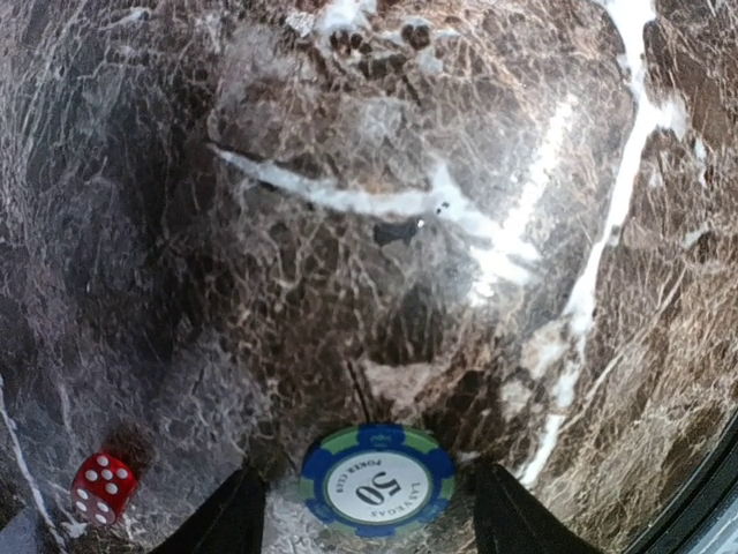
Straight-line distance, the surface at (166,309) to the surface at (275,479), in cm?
5.2 centimeters
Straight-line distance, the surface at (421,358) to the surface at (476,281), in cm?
2.1 centimeters
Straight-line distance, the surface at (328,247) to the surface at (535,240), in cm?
4.3 centimeters
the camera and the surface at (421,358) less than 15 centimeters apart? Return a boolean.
true
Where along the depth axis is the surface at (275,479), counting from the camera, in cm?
9.3 centimeters
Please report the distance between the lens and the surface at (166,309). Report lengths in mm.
82 millimeters
